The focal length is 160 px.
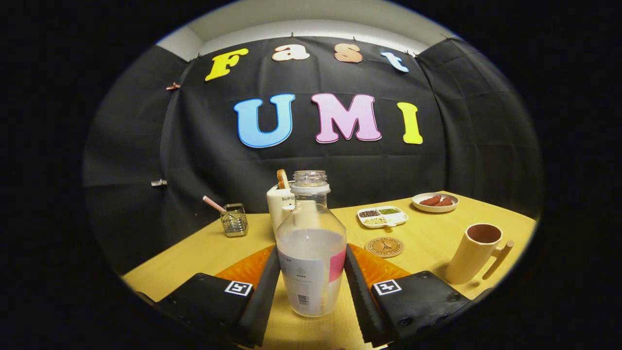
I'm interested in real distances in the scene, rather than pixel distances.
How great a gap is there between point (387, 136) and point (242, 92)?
2.696ft

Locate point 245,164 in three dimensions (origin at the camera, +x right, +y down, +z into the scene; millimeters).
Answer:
(-324, -89, 685)

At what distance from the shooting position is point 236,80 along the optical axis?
2.095 ft

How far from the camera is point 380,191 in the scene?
77.8 cm

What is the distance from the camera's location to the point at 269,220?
0.579m

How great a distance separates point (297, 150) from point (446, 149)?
104.2 cm

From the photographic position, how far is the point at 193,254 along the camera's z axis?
305mm

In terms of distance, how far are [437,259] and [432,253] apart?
0.088 ft

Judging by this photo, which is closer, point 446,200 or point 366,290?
point 366,290

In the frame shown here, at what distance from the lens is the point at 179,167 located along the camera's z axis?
638 mm

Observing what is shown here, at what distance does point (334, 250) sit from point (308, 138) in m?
0.665

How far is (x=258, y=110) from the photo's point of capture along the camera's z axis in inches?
26.40

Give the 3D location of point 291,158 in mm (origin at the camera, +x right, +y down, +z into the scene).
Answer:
(-110, -117, 708)

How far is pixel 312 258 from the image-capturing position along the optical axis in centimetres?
10.4

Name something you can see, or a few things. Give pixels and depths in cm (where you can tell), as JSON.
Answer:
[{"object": "orange ribbed mat", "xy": [248, 267], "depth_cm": 9.4}, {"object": "tall cream cup", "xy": [474, 253]}, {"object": "wooden table", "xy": [194, 253], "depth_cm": 31.7}, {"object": "plate", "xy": [435, 202], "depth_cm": 49.9}, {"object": "clear bottle", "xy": [311, 228]}, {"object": "round brown coaster", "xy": [384, 247]}]

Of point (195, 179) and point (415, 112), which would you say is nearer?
point (195, 179)

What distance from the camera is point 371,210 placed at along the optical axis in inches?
20.95
